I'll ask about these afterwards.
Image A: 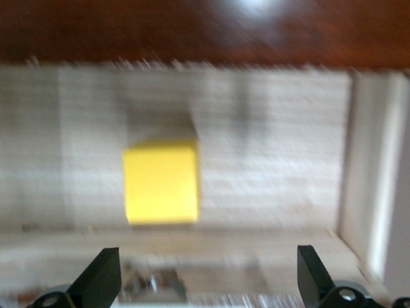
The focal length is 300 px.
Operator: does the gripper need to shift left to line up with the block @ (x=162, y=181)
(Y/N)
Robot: Y
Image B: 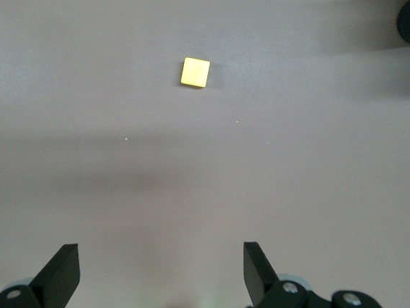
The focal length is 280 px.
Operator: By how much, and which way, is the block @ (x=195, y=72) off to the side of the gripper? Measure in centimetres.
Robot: Best guess: 4.6 cm right.
